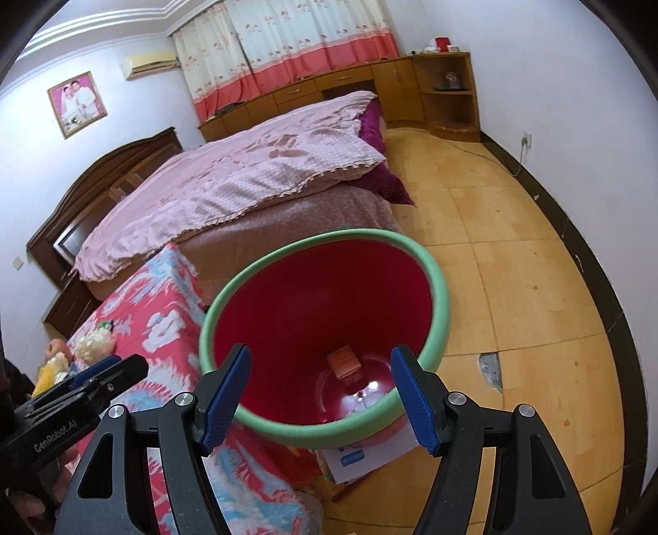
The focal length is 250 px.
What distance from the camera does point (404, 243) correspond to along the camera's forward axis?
0.247 meters

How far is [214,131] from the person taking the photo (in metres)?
2.657

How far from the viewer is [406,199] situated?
0.602 metres

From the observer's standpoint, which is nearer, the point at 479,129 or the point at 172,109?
the point at 479,129

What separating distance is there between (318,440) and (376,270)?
0.209 m

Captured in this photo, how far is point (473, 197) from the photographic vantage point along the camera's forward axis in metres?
1.124

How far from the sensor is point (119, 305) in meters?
0.357

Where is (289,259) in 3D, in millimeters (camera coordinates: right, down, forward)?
(-43, -29, 324)

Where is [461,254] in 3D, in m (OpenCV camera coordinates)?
(0.547, -0.108, 0.899)

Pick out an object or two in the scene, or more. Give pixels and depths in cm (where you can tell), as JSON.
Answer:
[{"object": "orange packet", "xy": [344, 362], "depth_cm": 40.3}, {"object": "clear wrapper", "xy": [368, 397]}, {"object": "white box", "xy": [362, 455], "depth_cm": 32.9}, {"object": "yellow soft toy", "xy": [49, 373]}, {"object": "crumpled cream wad", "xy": [93, 344]}, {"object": "wooden floor", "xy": [514, 288], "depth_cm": 71.2}]

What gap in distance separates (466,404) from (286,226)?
1.935 ft

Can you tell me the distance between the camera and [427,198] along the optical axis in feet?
4.014

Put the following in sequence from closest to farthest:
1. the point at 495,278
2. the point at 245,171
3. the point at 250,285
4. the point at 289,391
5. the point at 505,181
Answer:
the point at 250,285
the point at 289,391
the point at 245,171
the point at 495,278
the point at 505,181

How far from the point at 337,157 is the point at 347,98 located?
1.253 metres

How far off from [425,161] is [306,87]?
1.688 metres

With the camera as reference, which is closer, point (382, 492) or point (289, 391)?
point (289, 391)

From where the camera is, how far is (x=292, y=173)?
22.88 inches

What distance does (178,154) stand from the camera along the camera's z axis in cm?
225.6
